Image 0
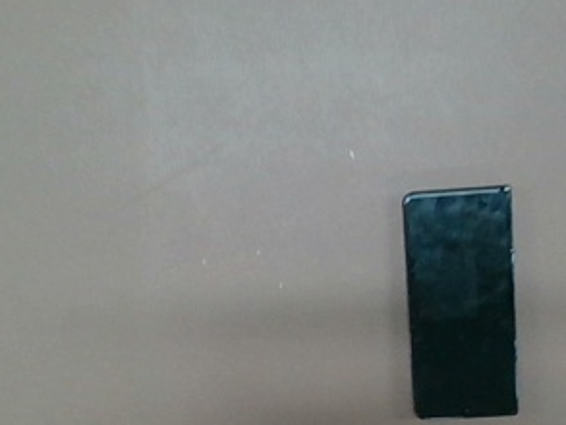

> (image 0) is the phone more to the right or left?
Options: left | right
right
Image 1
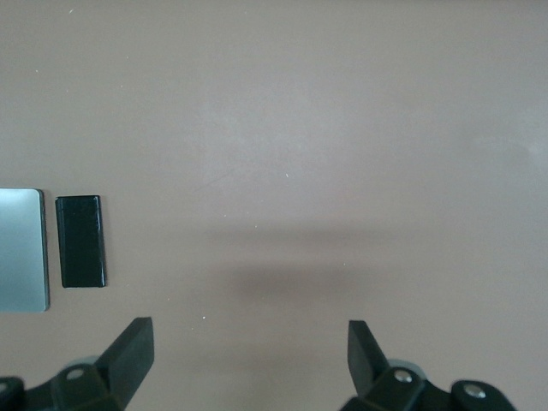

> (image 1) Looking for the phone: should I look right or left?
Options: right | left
left
